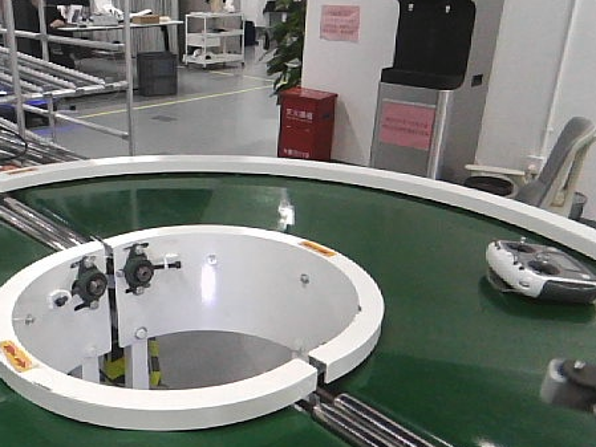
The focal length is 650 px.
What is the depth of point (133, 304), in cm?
132.9
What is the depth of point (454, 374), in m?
0.942
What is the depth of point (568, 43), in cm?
305.9
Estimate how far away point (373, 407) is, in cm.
87.6
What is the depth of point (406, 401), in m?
0.881
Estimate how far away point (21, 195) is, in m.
1.676
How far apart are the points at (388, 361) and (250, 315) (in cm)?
44.4
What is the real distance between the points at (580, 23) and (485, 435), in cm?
297.3
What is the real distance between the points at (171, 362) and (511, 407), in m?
1.518
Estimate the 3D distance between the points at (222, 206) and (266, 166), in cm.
29.5
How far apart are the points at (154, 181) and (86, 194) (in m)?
0.188
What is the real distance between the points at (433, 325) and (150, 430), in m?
0.530
